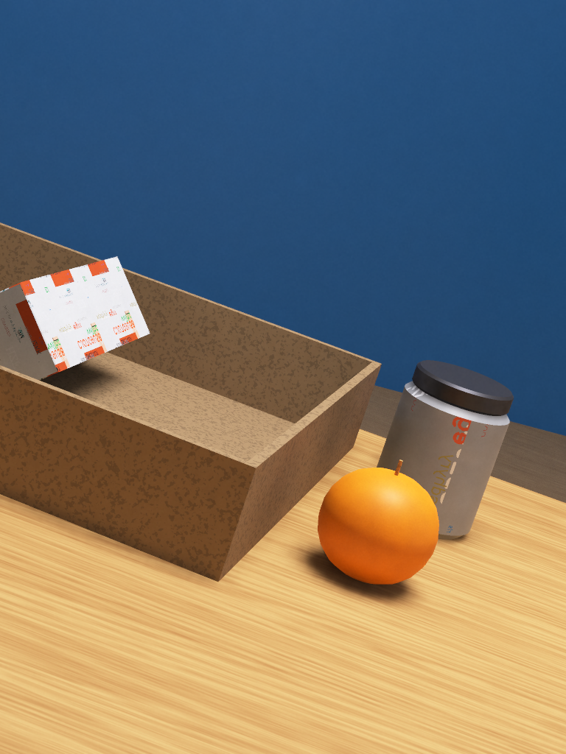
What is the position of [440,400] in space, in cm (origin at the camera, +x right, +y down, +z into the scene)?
(11.3, 1.7, 117.3)

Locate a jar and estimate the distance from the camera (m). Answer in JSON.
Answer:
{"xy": [449, 438], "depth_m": 1.170}

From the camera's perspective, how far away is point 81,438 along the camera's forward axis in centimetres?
98.8

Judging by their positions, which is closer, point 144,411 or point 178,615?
point 178,615

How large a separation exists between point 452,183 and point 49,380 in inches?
128.11

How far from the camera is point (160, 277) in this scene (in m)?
4.35

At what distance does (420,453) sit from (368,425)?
2.92m

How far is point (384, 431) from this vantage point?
4090mm

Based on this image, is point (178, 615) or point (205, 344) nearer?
point (178, 615)

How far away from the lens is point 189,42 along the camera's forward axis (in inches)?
164.67

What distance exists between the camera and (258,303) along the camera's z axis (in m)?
4.42

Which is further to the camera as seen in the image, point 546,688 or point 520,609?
point 520,609

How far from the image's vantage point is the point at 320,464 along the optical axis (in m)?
1.22

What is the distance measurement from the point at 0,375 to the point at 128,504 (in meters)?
0.11

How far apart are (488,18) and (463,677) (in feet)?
11.63

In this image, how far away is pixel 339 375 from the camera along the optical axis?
1350 millimetres

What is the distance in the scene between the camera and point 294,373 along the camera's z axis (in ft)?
4.46

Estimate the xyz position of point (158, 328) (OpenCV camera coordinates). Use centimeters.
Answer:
(-10.5, -4.1, 138.2)
